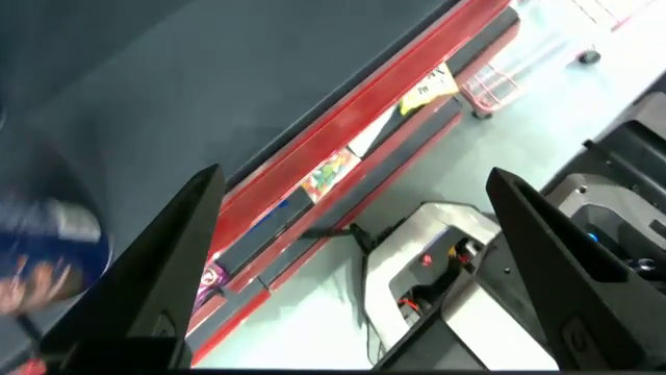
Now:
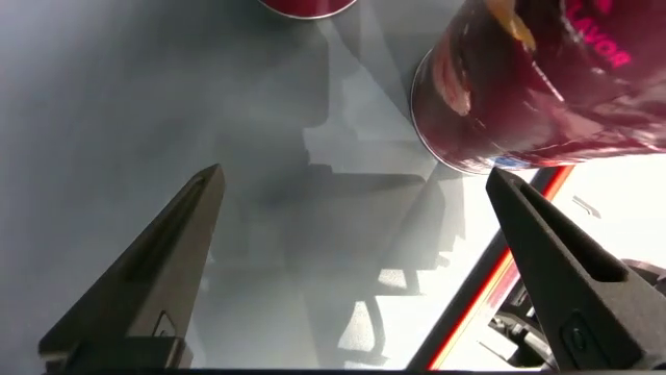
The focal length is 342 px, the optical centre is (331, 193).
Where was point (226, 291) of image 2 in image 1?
out of view
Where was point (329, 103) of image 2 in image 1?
out of view
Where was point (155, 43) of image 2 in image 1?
out of view
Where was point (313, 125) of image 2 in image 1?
out of view
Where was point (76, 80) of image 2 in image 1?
out of view
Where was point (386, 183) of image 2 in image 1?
out of view
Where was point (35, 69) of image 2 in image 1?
out of view
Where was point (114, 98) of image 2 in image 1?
out of view
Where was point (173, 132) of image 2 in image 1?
out of view
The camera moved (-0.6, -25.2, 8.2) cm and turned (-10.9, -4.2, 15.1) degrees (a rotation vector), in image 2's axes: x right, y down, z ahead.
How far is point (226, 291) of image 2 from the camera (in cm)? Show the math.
In image 1: out of view, so can't triangulate
Depth by eye ≈ 16.6 cm
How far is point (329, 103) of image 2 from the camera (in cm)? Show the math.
In image 1: out of view, so can't triangulate
Depth by eye ≈ 16.3 cm
